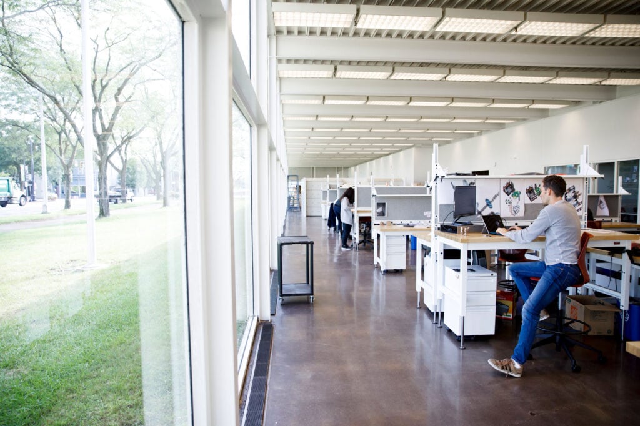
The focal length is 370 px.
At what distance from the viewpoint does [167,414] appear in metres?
1.26

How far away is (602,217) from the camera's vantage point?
5660 mm

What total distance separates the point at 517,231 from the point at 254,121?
2331 mm

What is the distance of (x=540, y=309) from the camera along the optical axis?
2.46 metres

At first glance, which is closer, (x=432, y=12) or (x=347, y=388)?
(x=347, y=388)

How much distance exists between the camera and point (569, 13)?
4.54 metres

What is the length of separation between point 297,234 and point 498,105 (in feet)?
18.2

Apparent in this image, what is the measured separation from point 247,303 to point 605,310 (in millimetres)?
3039

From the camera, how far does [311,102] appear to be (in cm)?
797

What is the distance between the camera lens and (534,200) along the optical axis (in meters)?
3.85

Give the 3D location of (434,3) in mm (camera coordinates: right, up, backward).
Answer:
(1447, 2660, -4684)

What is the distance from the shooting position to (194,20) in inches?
50.3

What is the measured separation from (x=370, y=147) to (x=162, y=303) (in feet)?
52.4

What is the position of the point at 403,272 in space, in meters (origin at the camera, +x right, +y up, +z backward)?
(1.26, -0.90, -5.57)

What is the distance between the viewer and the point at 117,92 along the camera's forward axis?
921mm

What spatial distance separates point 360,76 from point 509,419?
5303 mm

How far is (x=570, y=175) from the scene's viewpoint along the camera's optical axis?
382 cm

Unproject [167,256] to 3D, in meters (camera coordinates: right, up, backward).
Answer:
(-0.51, -0.15, -1.23)

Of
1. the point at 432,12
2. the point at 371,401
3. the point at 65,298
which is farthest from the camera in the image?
the point at 432,12

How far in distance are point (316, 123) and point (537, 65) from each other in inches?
240

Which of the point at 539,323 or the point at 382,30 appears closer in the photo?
the point at 539,323

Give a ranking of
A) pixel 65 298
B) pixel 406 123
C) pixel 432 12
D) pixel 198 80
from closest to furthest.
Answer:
1. pixel 65 298
2. pixel 198 80
3. pixel 432 12
4. pixel 406 123

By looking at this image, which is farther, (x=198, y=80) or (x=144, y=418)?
(x=198, y=80)
